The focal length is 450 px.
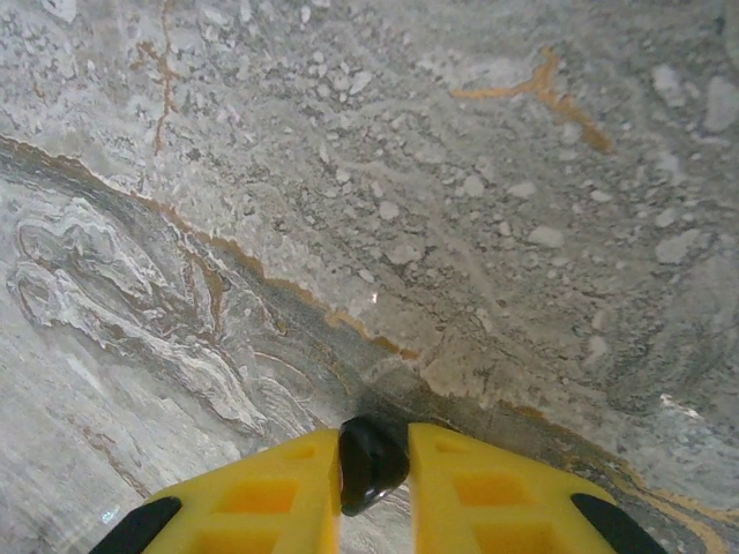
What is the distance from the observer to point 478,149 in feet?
0.207

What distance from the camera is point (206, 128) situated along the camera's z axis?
83mm

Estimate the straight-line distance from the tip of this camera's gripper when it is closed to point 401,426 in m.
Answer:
0.007

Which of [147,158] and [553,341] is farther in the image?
[147,158]

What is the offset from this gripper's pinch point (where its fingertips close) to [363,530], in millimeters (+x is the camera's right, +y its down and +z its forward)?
(-3, 31, 24)

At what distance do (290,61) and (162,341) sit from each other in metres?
0.084

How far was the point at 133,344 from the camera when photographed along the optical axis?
0.129 metres

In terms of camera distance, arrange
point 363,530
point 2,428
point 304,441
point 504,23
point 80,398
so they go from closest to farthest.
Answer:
point 504,23
point 304,441
point 363,530
point 80,398
point 2,428

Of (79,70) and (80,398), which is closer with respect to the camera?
(79,70)

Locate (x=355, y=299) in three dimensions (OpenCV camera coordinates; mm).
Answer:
(-3, 4, 85)

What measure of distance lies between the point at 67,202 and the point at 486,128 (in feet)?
0.349

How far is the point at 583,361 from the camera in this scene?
0.070 m

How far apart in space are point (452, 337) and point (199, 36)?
0.067 meters

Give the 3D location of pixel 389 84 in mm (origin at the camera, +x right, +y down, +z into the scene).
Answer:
(3, -28, 65)

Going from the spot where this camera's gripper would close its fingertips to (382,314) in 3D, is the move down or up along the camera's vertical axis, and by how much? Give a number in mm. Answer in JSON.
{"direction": "up", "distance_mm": 29}

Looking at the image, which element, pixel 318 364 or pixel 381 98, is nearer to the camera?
pixel 381 98

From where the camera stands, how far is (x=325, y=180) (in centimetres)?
7.6

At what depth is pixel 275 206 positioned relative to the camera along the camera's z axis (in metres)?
0.084

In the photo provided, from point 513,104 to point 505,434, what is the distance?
0.188 feet

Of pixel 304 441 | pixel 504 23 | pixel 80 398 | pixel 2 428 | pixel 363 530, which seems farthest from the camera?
pixel 2 428

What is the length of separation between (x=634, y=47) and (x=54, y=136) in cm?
11.7

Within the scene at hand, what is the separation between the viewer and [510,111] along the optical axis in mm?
59

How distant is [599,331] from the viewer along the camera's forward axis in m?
0.066

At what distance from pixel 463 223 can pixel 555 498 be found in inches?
1.62

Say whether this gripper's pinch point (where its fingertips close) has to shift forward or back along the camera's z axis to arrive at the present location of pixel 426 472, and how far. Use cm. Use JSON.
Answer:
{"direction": "back", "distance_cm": 2.3}

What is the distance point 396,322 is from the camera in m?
0.083

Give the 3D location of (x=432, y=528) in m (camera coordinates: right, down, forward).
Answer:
(0.008, 0.034, 0.061)
